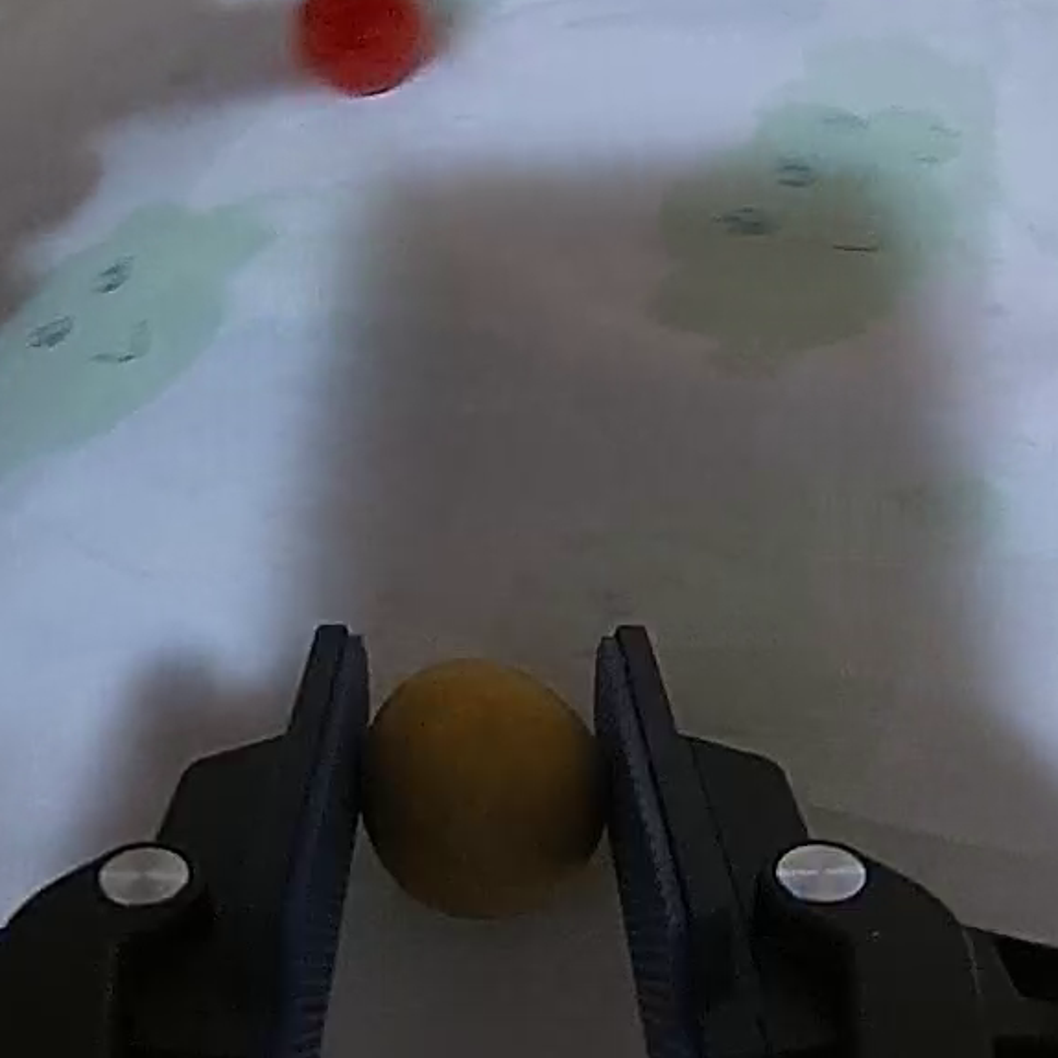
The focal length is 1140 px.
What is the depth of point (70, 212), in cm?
21.8
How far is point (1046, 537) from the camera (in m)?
0.133
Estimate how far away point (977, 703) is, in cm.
12.2
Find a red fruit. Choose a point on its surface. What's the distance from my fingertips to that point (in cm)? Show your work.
Where the fingertips would meet: at (478, 696), depth ≈ 12.9 cm
Red fruit: at (365, 41), depth ≈ 21.2 cm
Forward = object depth − fingertip depth = 21.2 − 12.9 = 8.3 cm
Right of the fingertips ≈ -2.1 cm
Down from the fingertips ≈ -10.2 cm
Distance = √(forward² + right² + down²) = √(8.3² + (-2.1)² + (-10.2)²) = 13.3 cm
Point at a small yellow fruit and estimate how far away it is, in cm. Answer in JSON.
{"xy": [478, 782], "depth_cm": 10.5}
